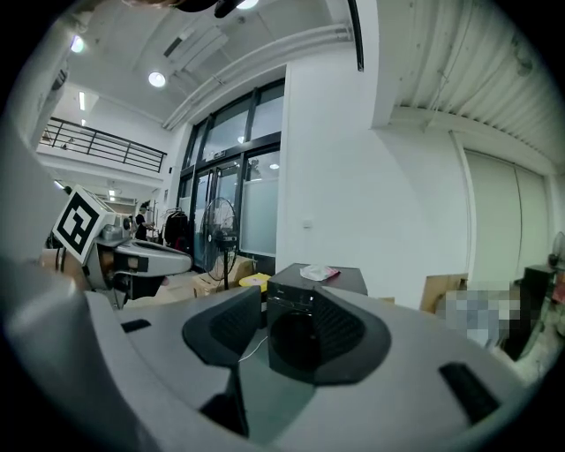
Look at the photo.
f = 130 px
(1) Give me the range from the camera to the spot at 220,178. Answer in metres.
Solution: About 2.666 metres.
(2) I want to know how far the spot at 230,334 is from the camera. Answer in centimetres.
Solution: 6.1 centimetres.
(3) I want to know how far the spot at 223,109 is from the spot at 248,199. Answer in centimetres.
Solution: They're about 330.1 centimetres apart.
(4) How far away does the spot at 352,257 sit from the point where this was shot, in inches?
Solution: It's 50.0 inches away.
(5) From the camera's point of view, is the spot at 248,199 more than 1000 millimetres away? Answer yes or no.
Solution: yes
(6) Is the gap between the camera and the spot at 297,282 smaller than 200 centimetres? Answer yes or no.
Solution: yes
